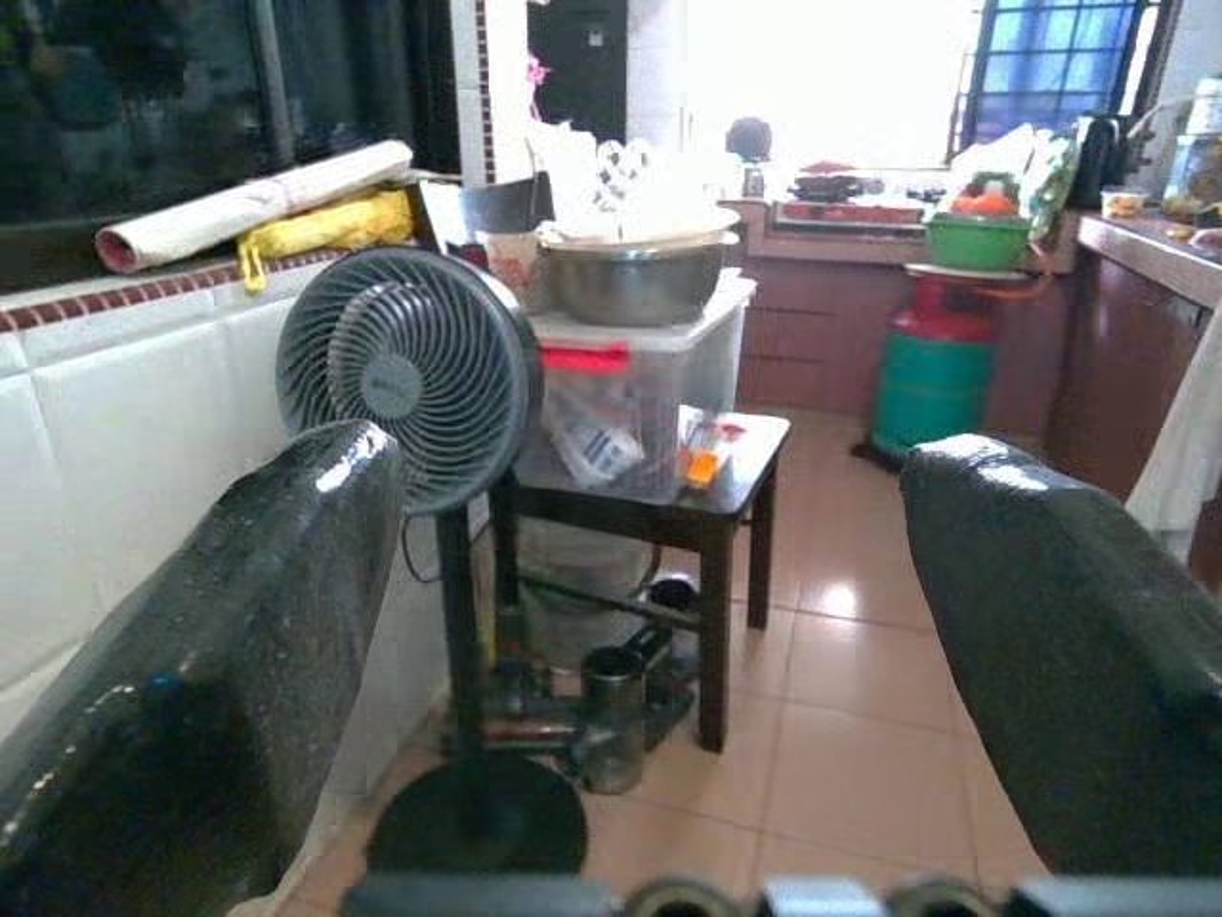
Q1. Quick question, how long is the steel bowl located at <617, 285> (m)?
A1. Approximately 0.230 metres

